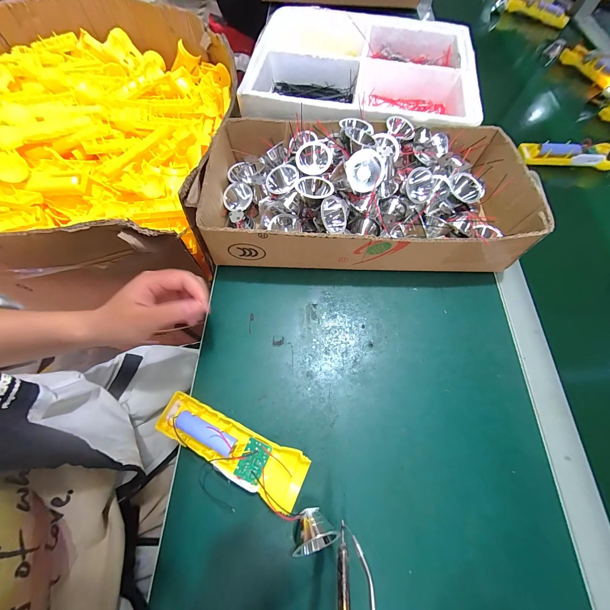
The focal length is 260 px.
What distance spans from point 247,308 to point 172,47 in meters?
0.777

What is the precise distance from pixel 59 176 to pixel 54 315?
34.0 cm

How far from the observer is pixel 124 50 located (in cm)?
62.8

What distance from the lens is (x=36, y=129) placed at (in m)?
0.487

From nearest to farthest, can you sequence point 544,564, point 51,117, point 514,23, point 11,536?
1. point 11,536
2. point 544,564
3. point 51,117
4. point 514,23

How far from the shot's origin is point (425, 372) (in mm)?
322

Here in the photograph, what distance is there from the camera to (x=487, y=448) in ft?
0.942

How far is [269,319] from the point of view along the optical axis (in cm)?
34.7

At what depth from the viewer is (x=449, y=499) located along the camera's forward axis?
10.74 inches

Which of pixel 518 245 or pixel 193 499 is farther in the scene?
pixel 518 245

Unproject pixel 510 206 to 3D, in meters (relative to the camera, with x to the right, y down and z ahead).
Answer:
(0.284, -0.136, 0.362)

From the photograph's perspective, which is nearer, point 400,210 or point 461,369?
point 461,369

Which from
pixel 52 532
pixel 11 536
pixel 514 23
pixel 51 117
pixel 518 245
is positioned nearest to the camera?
pixel 11 536

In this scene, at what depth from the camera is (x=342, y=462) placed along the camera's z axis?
0.282 m

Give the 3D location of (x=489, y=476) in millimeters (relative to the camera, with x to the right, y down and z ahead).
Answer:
(195, 182, 277)

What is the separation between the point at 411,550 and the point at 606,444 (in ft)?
2.184

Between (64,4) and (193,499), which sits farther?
(64,4)

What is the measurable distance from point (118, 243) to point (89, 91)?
0.440 meters

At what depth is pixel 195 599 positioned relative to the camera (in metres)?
0.233

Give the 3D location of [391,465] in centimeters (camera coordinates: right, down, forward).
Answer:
(9.4, 17.5, 28.7)

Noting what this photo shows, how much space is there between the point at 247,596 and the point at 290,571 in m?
0.042

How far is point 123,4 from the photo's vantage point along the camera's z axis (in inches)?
23.71

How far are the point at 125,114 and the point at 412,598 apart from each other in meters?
0.855
